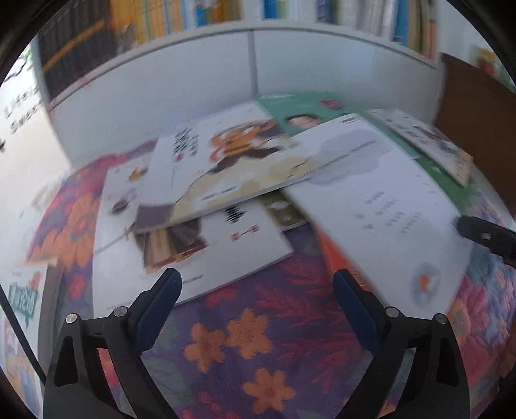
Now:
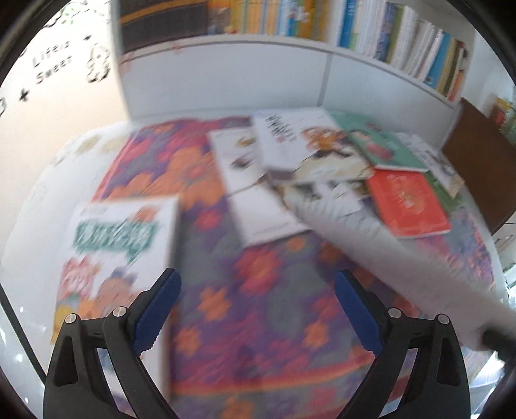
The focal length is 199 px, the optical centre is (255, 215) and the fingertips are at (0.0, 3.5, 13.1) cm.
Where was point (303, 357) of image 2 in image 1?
out of view
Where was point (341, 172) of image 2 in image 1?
[250, 186]
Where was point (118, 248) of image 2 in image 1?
[23, 311]
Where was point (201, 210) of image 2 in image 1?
[75, 273]
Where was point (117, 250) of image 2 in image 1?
[23, 313]
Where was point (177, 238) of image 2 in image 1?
[55, 304]
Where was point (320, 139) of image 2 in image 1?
[231, 143]
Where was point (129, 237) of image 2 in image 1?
[27, 302]
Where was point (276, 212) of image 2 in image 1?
[136, 277]
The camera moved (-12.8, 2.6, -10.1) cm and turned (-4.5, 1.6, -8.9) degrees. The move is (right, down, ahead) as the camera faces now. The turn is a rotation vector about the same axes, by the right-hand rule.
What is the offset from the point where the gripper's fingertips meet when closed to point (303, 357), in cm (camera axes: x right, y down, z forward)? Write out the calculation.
Same point in image 1: out of view, so can't triangulate
Depth by eye ≈ 13.9 cm
Right of the camera ≈ 4.2 cm
Down from the camera ≈ 12.5 cm
From the fingertips = (right, down, depth) − fingertips = (4.2, 12.5, 13.9) − (0.0, 3.5, 13.1) = (4.2, 9.0, 0.8) cm
Between the fingers? no
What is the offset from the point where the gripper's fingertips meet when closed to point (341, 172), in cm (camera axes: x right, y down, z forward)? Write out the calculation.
Same point in image 1: (250, 186)
Lens distortion: too large to triangulate
Depth by eye ≈ 26.0 cm
Right of the camera ≈ 12.3 cm
Down from the camera ≈ -6.1 cm
From the fingertips = (right, down, depth) − fingertips = (12.3, -6.1, 26.0) − (0.0, 3.5, 13.1) = (12.3, -9.6, 12.9) cm
Between the fingers? no
